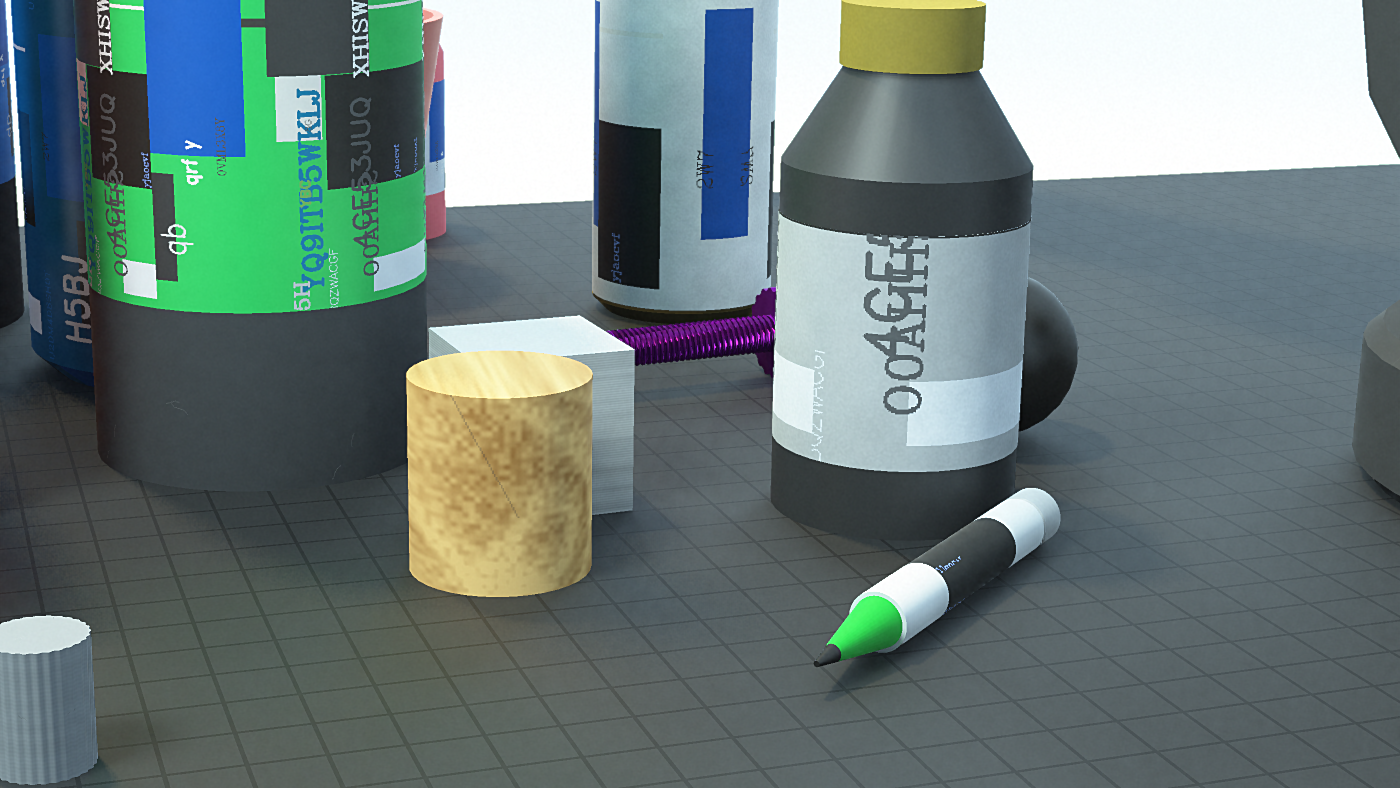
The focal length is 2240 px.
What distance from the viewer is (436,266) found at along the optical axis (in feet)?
2.347

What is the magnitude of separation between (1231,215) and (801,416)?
0.403 m

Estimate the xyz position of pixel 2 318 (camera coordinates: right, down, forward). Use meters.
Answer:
(-0.195, -0.021, 0.626)

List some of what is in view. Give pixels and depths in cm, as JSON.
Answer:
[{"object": "marker", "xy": [943, 576], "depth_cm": 41.8}, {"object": "cylinder", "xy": [499, 472], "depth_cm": 42.4}]

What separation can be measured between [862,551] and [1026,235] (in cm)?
7.4

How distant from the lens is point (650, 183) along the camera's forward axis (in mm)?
633

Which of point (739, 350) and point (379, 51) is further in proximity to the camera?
point (739, 350)

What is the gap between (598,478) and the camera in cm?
47.8

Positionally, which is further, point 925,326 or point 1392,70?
point 1392,70

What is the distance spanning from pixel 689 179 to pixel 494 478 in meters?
0.224

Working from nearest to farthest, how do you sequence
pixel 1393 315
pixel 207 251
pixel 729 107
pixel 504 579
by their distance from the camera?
pixel 504 579 < pixel 207 251 < pixel 1393 315 < pixel 729 107

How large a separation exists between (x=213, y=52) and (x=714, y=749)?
192 millimetres

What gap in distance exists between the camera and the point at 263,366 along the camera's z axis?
0.483 m

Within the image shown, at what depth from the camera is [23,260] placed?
712 mm

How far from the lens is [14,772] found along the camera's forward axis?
0.348 m

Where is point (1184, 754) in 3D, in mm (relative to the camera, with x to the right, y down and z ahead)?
(79, 59, 367)

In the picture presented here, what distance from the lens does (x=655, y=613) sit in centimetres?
42.4

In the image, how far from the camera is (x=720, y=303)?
64.3 cm
